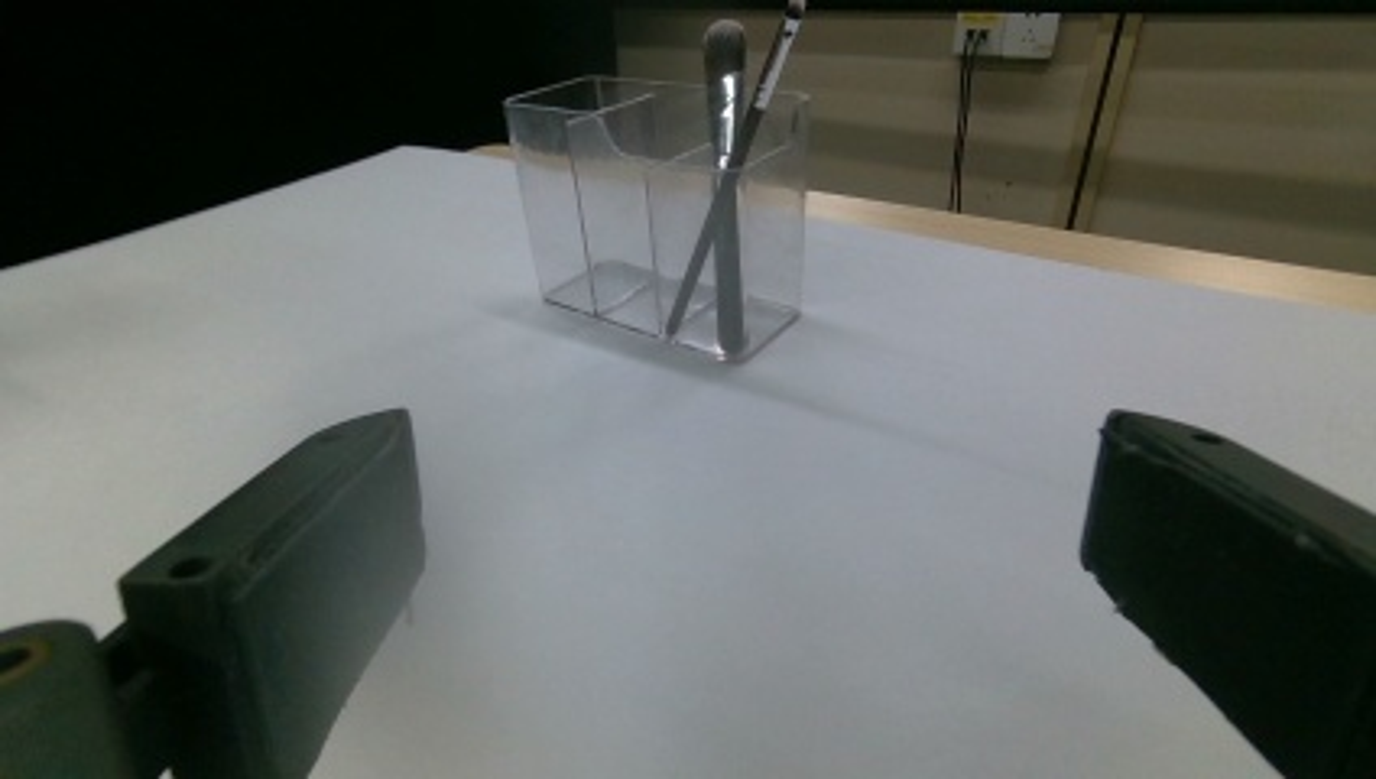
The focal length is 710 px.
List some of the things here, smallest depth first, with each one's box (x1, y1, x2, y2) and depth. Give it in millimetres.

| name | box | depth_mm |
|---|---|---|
| clear plastic organizer | [503, 75, 808, 360] | 299 |
| makeup brush | [704, 19, 746, 357] | 300 |

